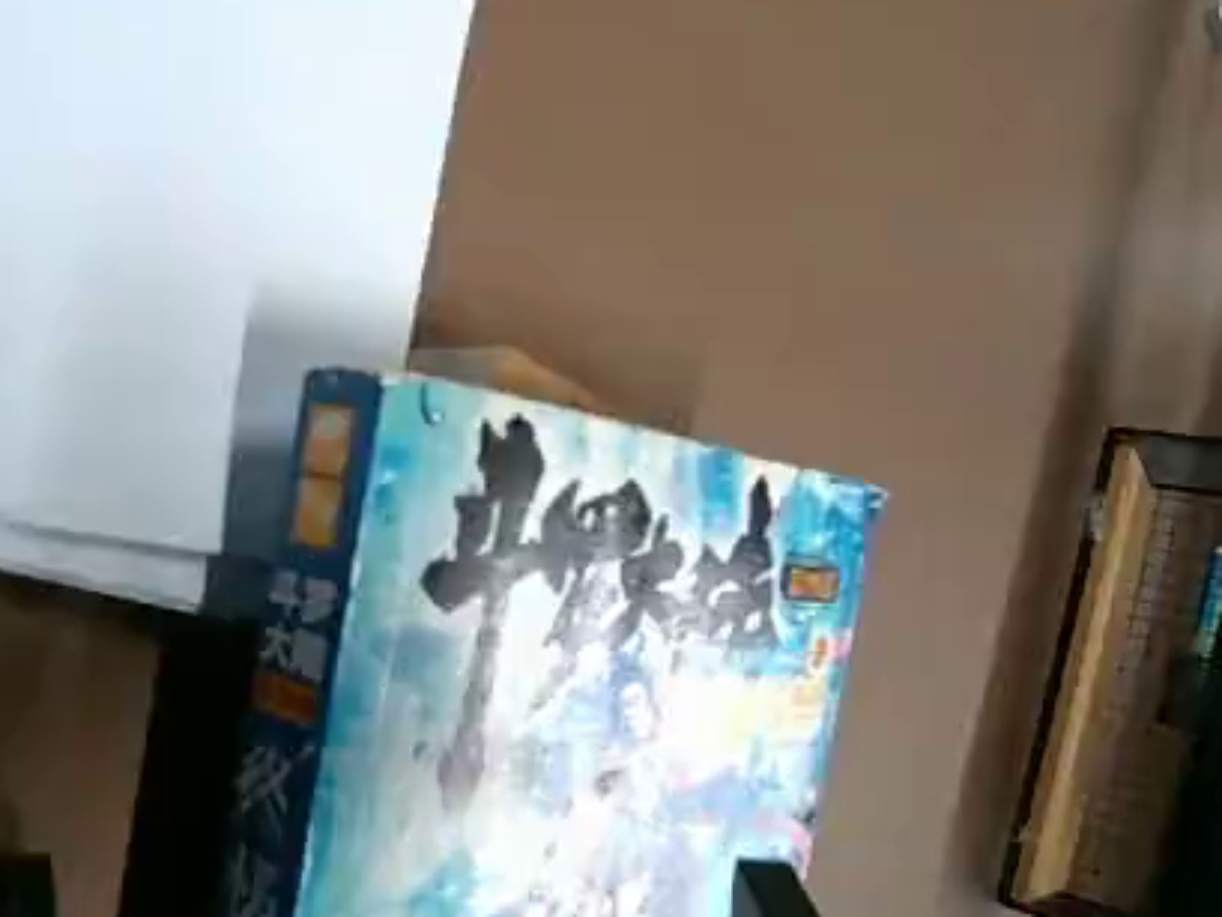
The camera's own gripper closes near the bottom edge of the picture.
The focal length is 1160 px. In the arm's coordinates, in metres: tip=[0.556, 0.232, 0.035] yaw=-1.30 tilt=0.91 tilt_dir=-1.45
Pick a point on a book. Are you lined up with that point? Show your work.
Book: at (545, 787)
Where the gripper would land, going straight down: (396, 873)
Error right in the image: about 0.032 m
Error up in the image: about 0.002 m
Image right, in the arm's axes = (cos(yaw), sin(yaw)) = (cos(-1.30), sin(-1.30)) = (0.267, -0.964)
Image up, in the arm's axes = (-sin(yaw), cos(yaw)) = (0.964, 0.267)
Move = error right * image right + error up * image up = 0.032 * (0.267, -0.964) + 0.002 * (0.964, 0.267) = (0.010, -0.030) m
Target = tip + move = (0.556, 0.232) + (0.010, -0.030) = (0.566, 0.202) m
Length of the move = sqrt(0.010^2 + (-0.030)^2) = 0.032 m
Lined up (within 0.02 m)? 0.032 >= 0.02, so no
